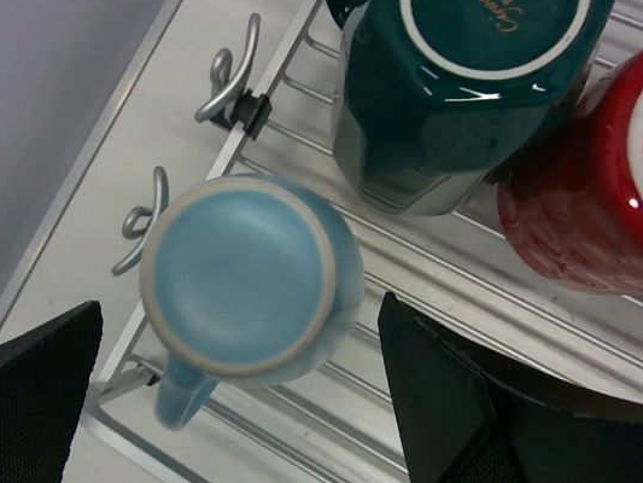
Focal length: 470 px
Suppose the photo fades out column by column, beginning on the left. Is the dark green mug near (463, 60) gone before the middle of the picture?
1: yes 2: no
2
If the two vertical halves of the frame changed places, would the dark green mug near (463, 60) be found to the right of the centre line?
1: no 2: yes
1
